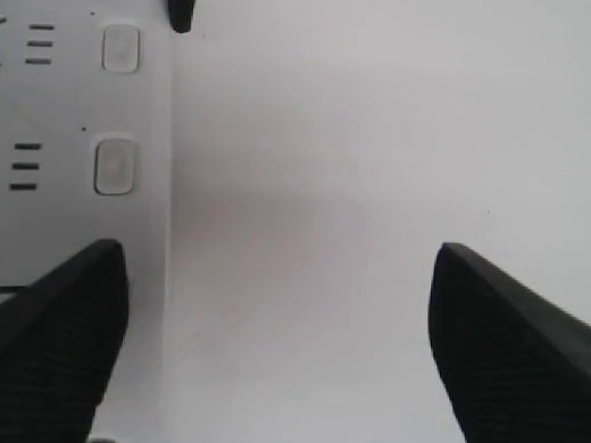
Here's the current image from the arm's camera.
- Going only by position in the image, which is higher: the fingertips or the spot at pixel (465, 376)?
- The fingertips are higher in the image.
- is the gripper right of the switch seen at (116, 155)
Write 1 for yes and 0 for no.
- 1
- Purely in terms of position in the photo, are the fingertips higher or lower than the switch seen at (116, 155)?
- The fingertips are lower in the photo.
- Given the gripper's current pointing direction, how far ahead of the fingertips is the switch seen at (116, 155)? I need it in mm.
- 60 millimetres or so.
